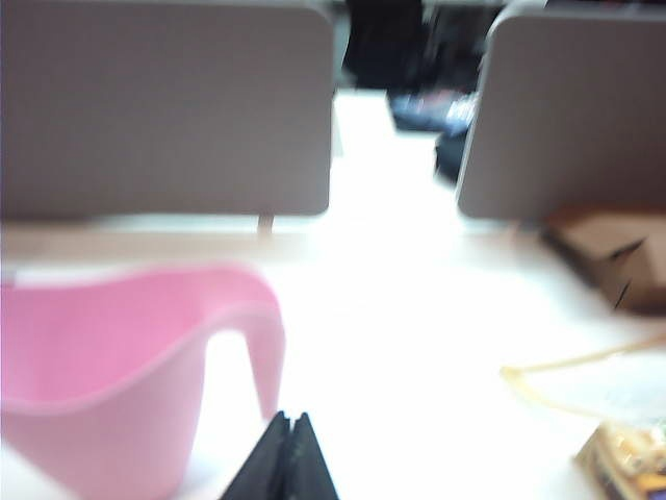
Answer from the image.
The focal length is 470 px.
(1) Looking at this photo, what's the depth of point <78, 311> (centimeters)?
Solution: 36.1 cm
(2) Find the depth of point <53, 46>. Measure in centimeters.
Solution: 56.7 cm
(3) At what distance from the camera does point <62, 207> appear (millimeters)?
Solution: 708 mm
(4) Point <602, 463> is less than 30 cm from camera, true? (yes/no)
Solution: no
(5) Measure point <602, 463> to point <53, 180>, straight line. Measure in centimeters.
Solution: 74.9 cm
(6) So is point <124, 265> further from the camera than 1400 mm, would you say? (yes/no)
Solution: no
